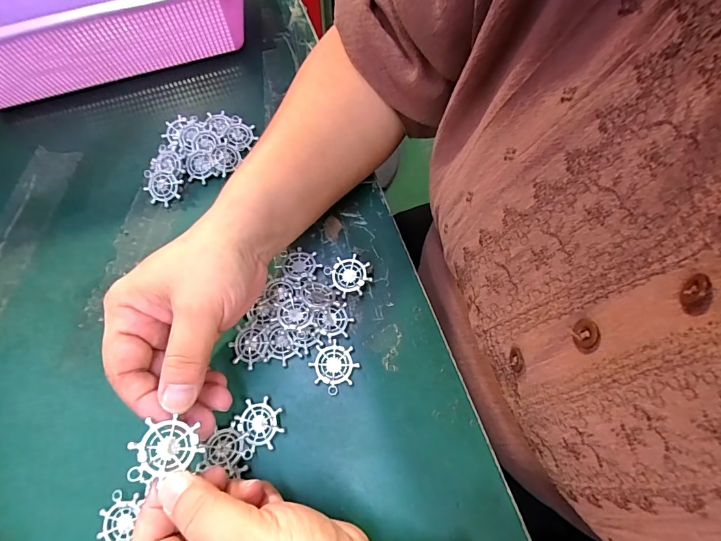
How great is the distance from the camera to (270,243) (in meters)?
0.245

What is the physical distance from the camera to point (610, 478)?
16.9 cm

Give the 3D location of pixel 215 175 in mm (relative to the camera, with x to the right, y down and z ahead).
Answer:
(-121, -79, 323)

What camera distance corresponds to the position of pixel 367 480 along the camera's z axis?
0.241m

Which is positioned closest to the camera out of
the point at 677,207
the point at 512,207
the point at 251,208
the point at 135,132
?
the point at 677,207

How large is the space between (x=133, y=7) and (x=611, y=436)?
402 mm

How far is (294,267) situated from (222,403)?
0.356ft

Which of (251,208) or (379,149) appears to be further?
(379,149)

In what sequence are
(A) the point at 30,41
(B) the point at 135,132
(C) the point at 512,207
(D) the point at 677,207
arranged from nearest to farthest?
(D) the point at 677,207, (C) the point at 512,207, (A) the point at 30,41, (B) the point at 135,132

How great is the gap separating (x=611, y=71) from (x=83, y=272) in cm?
35.1

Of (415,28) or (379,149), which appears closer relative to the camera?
(415,28)

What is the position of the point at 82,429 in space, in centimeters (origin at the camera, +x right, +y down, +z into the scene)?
(-18.5, 10.6, 25.3)

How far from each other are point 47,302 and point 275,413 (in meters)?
0.196

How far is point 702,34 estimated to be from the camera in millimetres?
138

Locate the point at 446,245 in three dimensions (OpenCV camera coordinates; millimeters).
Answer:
(56, -16, 258)

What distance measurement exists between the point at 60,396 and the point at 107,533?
3.75 inches

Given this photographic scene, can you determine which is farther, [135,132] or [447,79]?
[135,132]

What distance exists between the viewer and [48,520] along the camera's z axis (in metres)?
0.233

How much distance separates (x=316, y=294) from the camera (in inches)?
10.88

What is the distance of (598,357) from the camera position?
0.557ft

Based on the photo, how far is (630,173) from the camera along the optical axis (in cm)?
16.0

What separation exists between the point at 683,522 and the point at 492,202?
5.95 inches

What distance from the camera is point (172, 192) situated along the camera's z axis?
1.027ft
